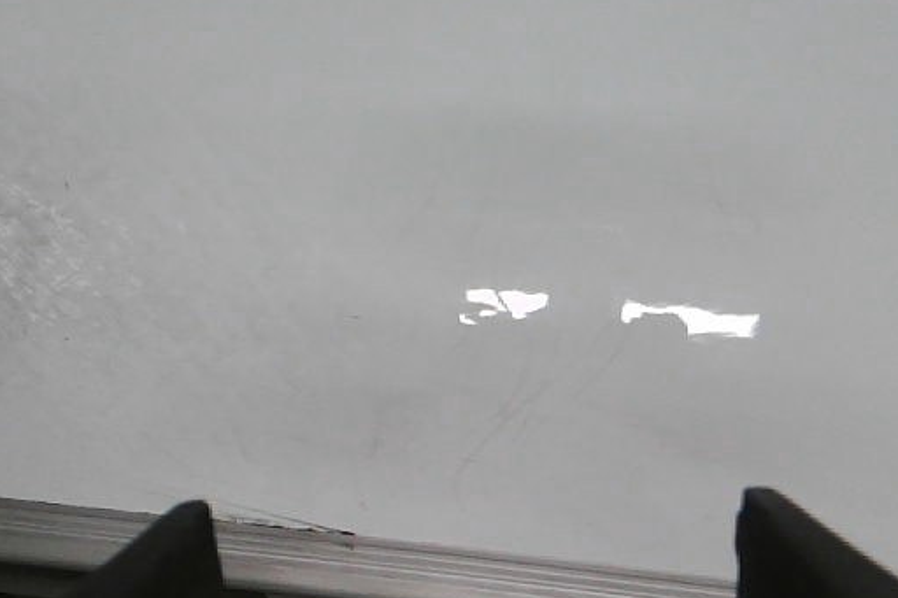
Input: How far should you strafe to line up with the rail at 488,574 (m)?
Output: 0.004 m to the right
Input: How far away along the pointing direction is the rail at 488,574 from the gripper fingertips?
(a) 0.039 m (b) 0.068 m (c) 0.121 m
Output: (c)
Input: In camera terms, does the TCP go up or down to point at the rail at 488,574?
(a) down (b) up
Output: (a)
